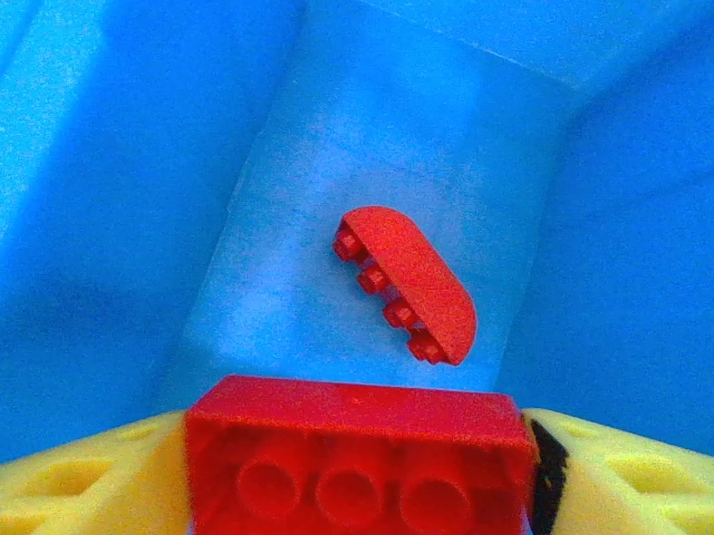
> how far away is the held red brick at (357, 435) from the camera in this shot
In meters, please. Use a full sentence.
The held red brick at (357, 435) lies at roughly 0.075 meters from the camera.
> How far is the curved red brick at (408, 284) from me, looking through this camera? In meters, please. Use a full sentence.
From the viewpoint of this photo, the curved red brick at (408, 284) is 0.145 meters away.
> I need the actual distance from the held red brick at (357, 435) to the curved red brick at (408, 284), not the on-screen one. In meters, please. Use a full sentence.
Measured in 3D, the distance from the held red brick at (357, 435) to the curved red brick at (408, 284) is 0.075 meters.
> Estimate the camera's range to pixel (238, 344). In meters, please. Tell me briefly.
Looking through the camera, pixel (238, 344) is about 0.168 meters away.
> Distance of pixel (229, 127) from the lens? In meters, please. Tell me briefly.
The z-distance from the camera to pixel (229, 127) is 0.140 meters.
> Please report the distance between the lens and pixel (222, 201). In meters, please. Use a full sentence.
From where the picture was taken, pixel (222, 201) is about 0.160 meters away.
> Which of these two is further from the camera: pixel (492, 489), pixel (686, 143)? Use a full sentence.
Comparing pixel (686, 143) and pixel (492, 489), the more distant object is pixel (686, 143).
